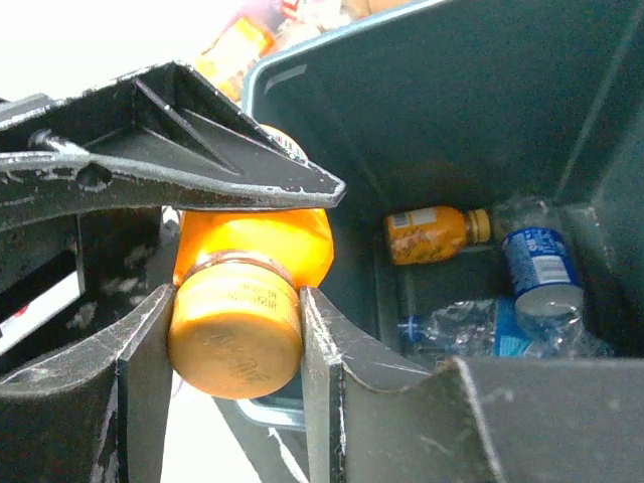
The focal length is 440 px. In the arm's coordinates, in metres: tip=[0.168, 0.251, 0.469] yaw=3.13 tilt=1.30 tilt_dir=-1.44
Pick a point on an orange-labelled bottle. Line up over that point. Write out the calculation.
Orange-labelled bottle: pixel (253, 256)
Going straight down, the gripper lands at: (242, 294)
Error right in the picture ≈ 0.011 m
Error up in the picture ≈ 0.007 m
Picture right, in the arm's axes = (cos(yaw), sin(yaw)) = (cos(3.13), sin(3.13)) = (-1.000, 0.012)
Picture up, in the arm's axes = (-sin(yaw), cos(yaw)) = (-0.012, -1.000)
Move = error right × picture right + error up × picture up = 0.011 × (-1.000, 0.012) + 0.007 × (-0.012, -1.000) = (-0.011, -0.007) m
Target = tip + move = (0.168, 0.251) + (-0.011, -0.007) = (0.157, 0.244) m
Length of the move = √((-0.011)² + (-0.007)²) = 0.013 m
Already lined up (within 0.02 m)? 0.013 < 0.02, so yes
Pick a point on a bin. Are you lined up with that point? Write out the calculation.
Bin: pixel (466, 103)
Going straight down, the gripper lands at: (242, 294)
Error right in the picture ≈ 0.093 m
Error up in the picture ≈ 0.215 m
Picture right, in the arm's axes = (cos(yaw), sin(yaw)) = (cos(3.13), sin(3.13)) = (-1.000, 0.012)
Picture up, in the arm's axes = (-sin(yaw), cos(yaw)) = (-0.012, -1.000)
Move = error right × picture right + error up × picture up = 0.093 × (-1.000, 0.012) + 0.215 × (-0.012, -1.000) = (-0.096, -0.214) m
Target = tip + move = (0.168, 0.251) + (-0.096, -0.214) = (0.072, 0.037) m
Length of the move = √((-0.096)² + (-0.214)²) = 0.235 m
Lined up (within 0.02 m)? 0.235 ≥ 0.02, so no
